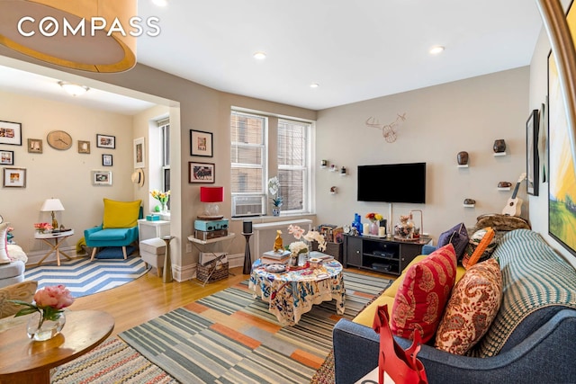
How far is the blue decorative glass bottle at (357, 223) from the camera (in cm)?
418.4
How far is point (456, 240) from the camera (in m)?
2.490
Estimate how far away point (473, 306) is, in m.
1.116
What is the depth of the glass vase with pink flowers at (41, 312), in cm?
136.4
